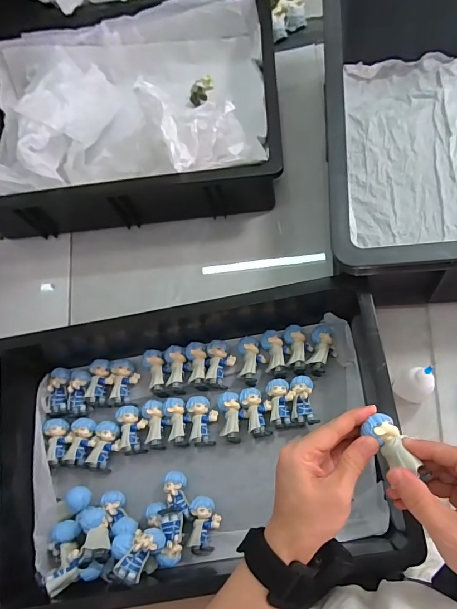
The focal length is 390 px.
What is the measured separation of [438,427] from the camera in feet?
1.387

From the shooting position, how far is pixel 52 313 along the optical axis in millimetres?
676

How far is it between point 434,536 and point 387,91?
628 mm

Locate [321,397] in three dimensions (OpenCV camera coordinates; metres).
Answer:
(0.120, 0.122, 0.471)

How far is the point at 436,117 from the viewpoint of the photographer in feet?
1.931

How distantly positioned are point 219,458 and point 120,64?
2.019 feet

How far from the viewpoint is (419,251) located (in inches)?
15.86

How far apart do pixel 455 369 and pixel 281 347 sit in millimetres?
220

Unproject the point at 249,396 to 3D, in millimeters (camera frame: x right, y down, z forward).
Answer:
(28, 118, 467)

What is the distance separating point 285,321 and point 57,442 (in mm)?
327

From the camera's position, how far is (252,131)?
60.6cm

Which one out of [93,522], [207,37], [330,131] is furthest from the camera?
[207,37]

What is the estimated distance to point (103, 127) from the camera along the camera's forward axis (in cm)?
63.7

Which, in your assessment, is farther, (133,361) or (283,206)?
(283,206)

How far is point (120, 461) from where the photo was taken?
49.7 cm

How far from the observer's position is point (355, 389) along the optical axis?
459 mm

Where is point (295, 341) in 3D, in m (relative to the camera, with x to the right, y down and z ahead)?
(0.087, 0.052, 0.486)

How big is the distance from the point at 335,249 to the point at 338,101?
7.77 inches

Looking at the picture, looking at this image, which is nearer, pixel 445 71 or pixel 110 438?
pixel 110 438

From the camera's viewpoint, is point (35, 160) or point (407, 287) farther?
point (35, 160)

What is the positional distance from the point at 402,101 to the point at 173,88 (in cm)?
35.8

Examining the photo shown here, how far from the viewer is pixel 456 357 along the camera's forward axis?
0.445 meters

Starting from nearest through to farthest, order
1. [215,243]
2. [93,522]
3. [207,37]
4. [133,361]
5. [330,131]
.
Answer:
[93,522] < [330,131] < [133,361] < [215,243] < [207,37]
